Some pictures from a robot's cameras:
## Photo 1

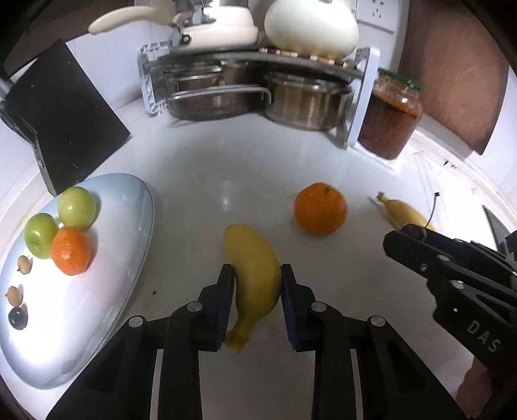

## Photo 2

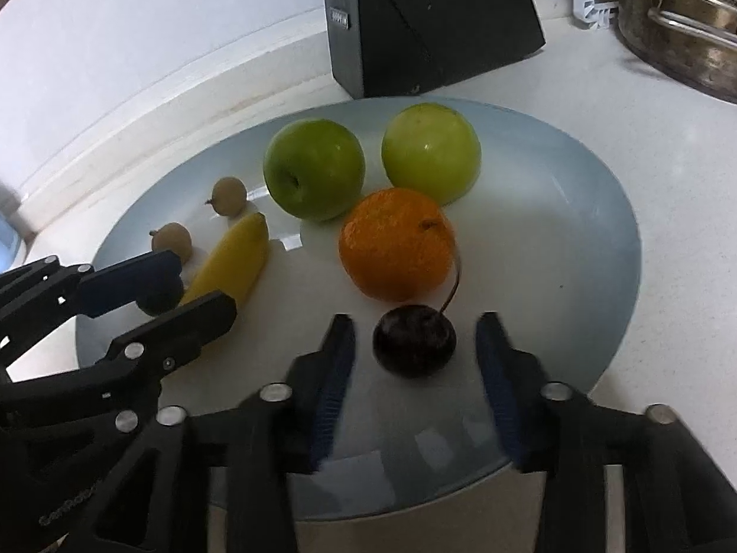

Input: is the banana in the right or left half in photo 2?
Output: Left.
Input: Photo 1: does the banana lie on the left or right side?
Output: Right.
